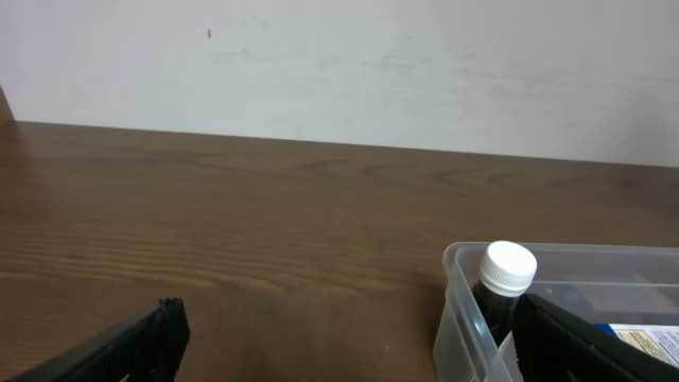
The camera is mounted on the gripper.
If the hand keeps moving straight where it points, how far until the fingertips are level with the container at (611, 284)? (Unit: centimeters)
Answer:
Still 13.9 centimeters.
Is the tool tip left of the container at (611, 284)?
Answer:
yes
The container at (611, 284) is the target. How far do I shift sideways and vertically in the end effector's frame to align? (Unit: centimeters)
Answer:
The gripper should go 21.3 centimeters to the right and 11.2 centimeters down.
